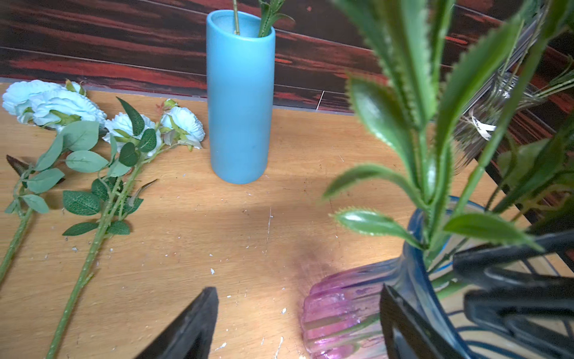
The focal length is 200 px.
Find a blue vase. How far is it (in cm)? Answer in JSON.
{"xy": [240, 56], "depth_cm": 20.9}
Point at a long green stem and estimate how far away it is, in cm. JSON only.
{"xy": [112, 205], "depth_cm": 27.3}
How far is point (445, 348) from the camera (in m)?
0.061
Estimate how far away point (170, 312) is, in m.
0.232
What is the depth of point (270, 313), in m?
0.256
